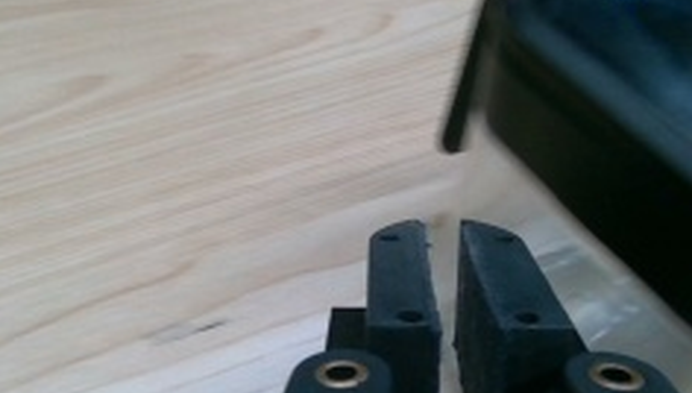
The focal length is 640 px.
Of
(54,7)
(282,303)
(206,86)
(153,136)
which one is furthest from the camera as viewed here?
(54,7)

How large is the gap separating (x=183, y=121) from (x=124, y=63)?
0.138 ft

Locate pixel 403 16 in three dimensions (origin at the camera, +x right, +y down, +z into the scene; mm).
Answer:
(25, -76, 275)

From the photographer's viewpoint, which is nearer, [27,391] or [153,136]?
[27,391]

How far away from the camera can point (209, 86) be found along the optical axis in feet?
0.759

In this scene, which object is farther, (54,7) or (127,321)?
(54,7)

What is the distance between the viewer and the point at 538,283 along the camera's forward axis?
85mm

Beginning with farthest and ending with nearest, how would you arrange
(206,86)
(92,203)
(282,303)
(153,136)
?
(206,86) > (153,136) > (92,203) > (282,303)

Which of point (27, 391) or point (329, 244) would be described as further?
point (329, 244)

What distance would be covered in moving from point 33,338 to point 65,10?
157mm

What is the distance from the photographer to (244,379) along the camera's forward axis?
14.8cm

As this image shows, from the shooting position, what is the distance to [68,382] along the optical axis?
0.146 m

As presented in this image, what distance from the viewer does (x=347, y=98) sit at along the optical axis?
0.231 meters

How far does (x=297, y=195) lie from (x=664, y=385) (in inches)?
5.46

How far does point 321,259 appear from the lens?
17.6cm

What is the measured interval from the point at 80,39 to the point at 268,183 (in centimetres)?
10.6

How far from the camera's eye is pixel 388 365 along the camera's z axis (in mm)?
76

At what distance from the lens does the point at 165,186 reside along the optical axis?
0.635ft

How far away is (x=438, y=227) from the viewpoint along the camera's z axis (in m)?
0.188

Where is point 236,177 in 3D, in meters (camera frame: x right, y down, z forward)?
(-0.033, -0.006, 0.198)

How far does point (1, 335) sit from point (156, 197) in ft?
0.183

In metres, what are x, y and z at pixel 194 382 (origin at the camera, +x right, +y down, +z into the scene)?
(-0.035, 0.043, 0.147)

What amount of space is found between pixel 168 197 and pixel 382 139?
7.2 cm
